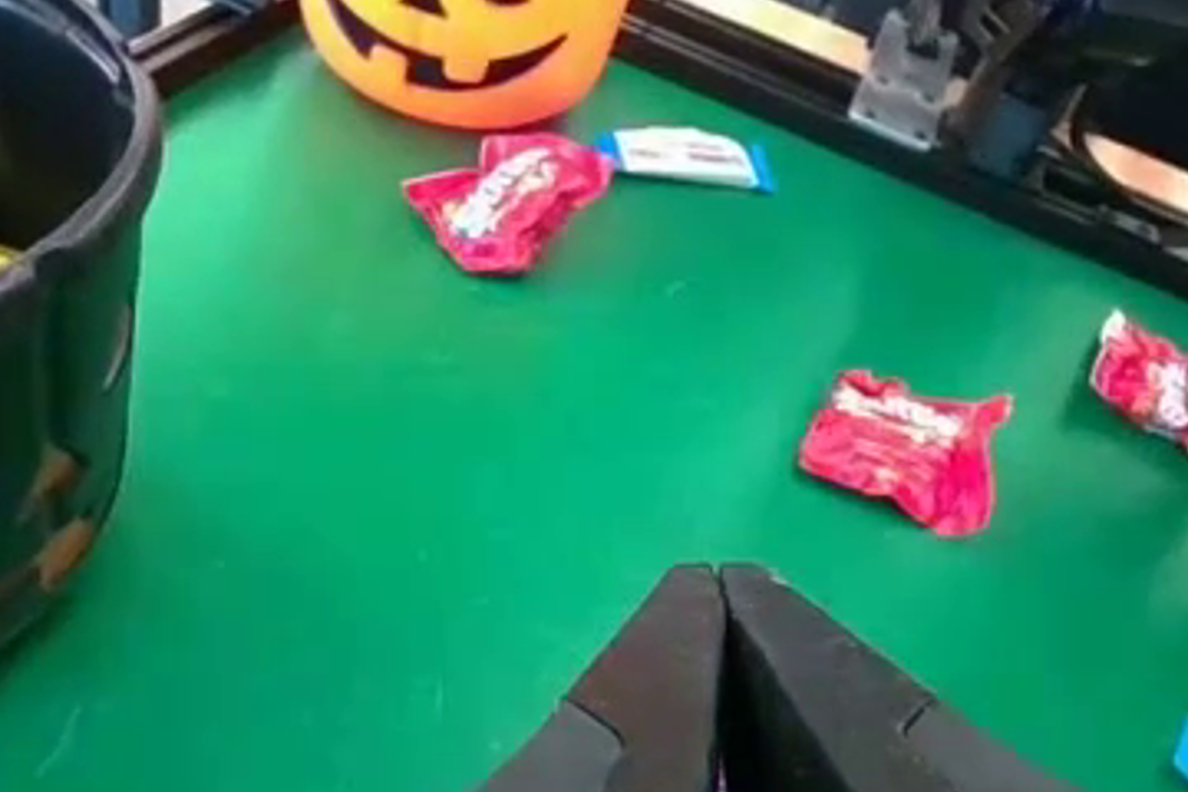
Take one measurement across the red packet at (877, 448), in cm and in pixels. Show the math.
Physical size ~ 7.4 cm
Endpoints: (806, 435), (991, 469)
Size in the image = sqrt((991 - 806)**2 + (469 - 435)**2) = 188 px
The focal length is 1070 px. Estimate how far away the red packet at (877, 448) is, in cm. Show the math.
Depth = focal length * physical size / size in the image = 1070 * 7.4 / 188 = 42.1 cm
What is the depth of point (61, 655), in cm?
28.4
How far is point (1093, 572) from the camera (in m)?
0.413
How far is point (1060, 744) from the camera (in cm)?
35.1
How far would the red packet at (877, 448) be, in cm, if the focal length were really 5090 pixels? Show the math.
Depth = focal length * physical size / size in the image = 5090 * 7.4 / 188 = 200.4 cm
